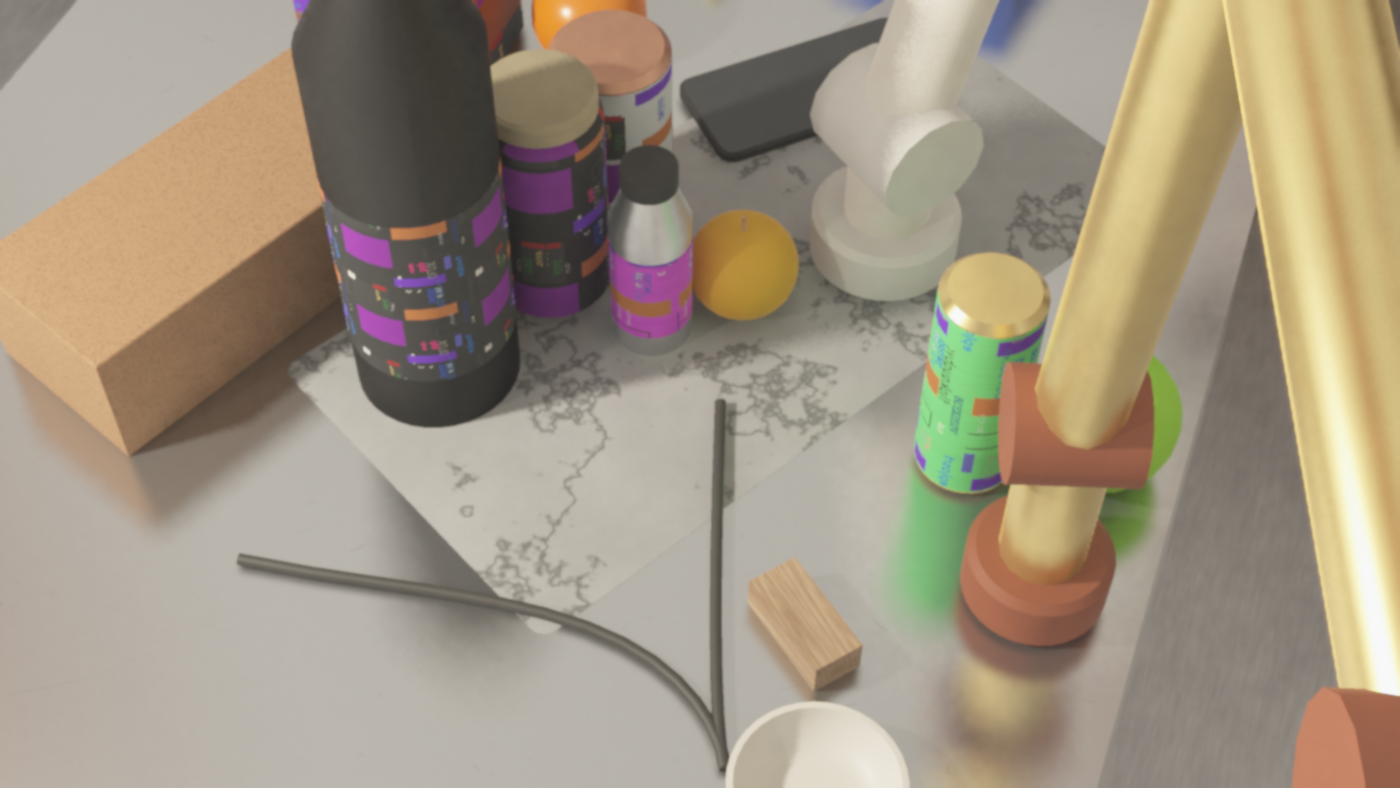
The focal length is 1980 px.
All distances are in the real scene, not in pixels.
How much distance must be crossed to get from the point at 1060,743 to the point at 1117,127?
13.97 inches

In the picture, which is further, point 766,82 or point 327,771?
point 766,82

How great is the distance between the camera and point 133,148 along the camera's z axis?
1.175 metres

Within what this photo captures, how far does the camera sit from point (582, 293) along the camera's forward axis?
1081 millimetres

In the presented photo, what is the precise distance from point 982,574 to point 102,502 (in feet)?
1.472

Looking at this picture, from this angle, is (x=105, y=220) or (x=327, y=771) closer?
(x=327, y=771)

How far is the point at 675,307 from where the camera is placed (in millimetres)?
1054

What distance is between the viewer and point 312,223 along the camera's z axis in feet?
3.439

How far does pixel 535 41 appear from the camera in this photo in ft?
4.051

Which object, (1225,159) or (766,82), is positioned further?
(766,82)

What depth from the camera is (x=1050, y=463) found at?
86.4cm

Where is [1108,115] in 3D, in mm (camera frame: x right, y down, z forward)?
(247, -168, 1198)

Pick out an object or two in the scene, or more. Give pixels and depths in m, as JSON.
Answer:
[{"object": "can", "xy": [972, 365], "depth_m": 0.940}]

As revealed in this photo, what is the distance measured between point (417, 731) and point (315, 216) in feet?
0.933

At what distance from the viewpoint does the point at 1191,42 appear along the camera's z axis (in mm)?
630

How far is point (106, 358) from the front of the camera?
0.981 metres

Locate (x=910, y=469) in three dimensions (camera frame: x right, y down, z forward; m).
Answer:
(0.110, 0.039, 1.034)

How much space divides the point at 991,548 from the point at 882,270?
0.190 metres
